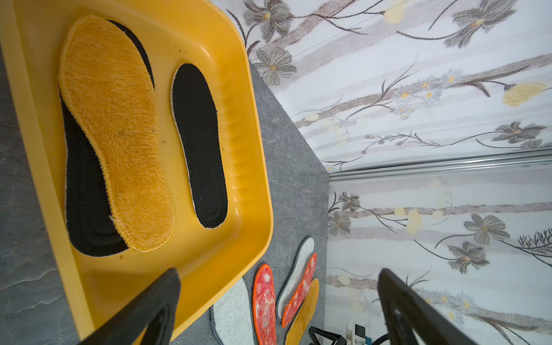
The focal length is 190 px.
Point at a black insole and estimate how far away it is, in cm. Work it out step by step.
Position in the image: (194, 110)
Opposite edges: (183, 149), (218, 141)
Size in the image = √((218 - 183)² + (149 - 141)²) = 36 px
True size ≈ 5.7 cm
Distance = focal length · true size / size in the image = 190 · 5.7 / 36 = 30.1 cm
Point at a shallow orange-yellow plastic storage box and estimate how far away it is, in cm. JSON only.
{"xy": [185, 31], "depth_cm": 27.8}
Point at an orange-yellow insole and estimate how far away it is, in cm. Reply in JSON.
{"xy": [106, 88], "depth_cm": 19.0}
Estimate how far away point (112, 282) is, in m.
0.20
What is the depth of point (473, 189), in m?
0.70
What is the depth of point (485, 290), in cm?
58.8
